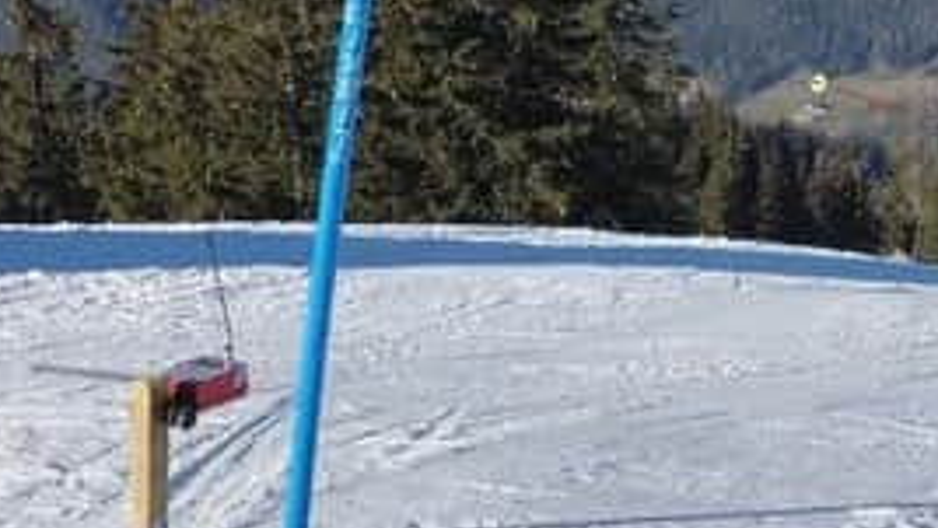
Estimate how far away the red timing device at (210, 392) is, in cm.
459.8
